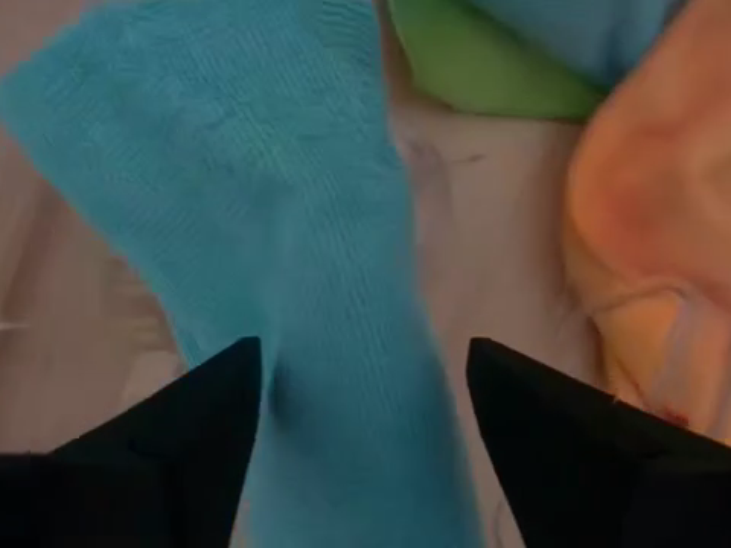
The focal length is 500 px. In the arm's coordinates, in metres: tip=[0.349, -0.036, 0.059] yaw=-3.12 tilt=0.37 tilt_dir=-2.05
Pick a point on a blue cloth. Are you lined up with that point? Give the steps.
Blue cloth: pixel (195, 111)
Where the gripper would land: (369, 362)
Error right in the image ~ -0.039 m
Error up in the image ~ 0.059 m
Image right, in the arm's axes = (cos(yaw), sin(yaw)) = (cos(-3.12), sin(-3.12)) = (-1.000, -0.022)
Image up, in the arm's axes = (-sin(yaw), cos(yaw)) = (0.022, -1.000)
Move = error right * image right + error up * image up = -0.039 * (-1.000, -0.022) + 0.059 * (0.022, -1.000) = (0.040, -0.058) m
Target = tip + move = (0.349, -0.036) + (0.040, -0.058) = (0.389, -0.094) m
Distance to move = sqrt(0.040**2 + (-0.058)**2) = 0.070 m
Lined up (within 0.02 m)? 0.070 >= 0.02, so no
